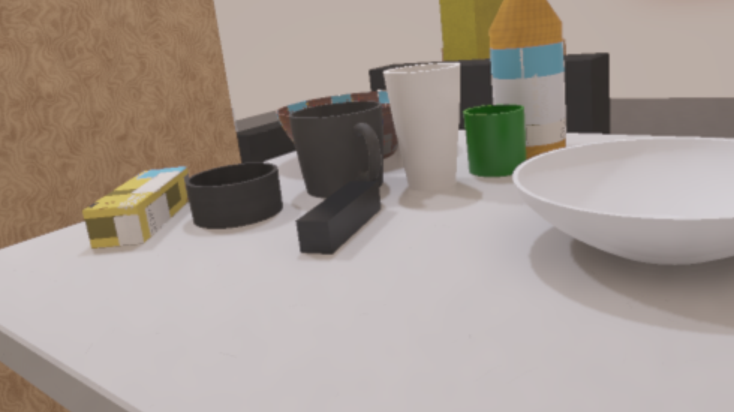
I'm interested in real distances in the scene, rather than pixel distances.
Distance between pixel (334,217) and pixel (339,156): 0.120 metres
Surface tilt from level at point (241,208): 89 deg
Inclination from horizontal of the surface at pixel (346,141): 85 deg
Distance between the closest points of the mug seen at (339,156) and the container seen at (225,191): 0.024 metres
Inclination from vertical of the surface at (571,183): 48 deg
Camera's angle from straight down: 73 deg
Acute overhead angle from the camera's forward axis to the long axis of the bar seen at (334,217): 24 deg
